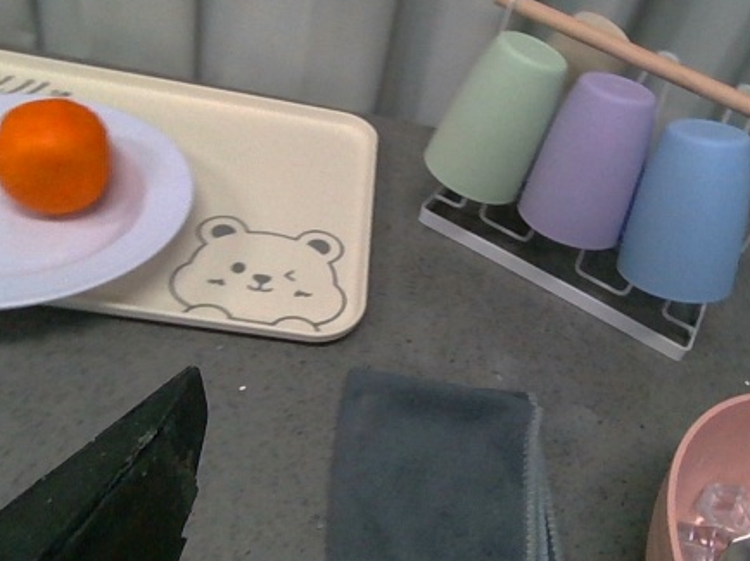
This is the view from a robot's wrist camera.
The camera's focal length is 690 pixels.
How far should I advance the hand so its fingertips are level with the orange at (50, 154)?
A. 321 mm
B. 485 mm
A

Find: distance between gripper tips and the pink bowl at (728, 535).
A. 476 mm
B. 1087 mm
C. 315 mm
D. 719 mm
C

need to line the fingers up with the orange at (50, 154), which way, left or right?
A. right
B. left
B

